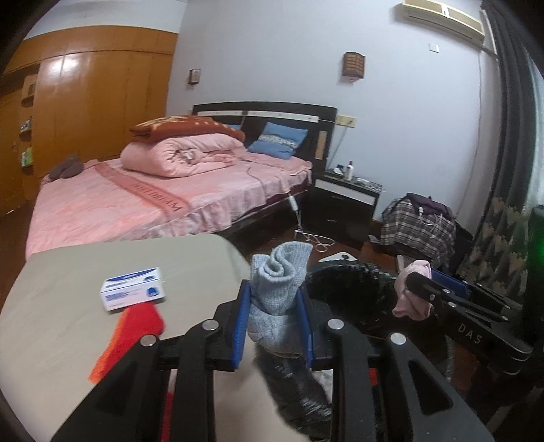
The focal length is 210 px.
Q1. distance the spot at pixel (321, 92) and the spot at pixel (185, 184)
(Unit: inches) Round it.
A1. 57

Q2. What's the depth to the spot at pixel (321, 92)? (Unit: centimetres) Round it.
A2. 154

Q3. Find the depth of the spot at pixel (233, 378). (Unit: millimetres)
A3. 203

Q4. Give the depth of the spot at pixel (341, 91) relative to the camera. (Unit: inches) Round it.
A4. 57

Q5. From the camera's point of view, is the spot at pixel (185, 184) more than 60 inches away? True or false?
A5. False.

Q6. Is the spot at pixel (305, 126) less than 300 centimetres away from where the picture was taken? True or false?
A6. True.

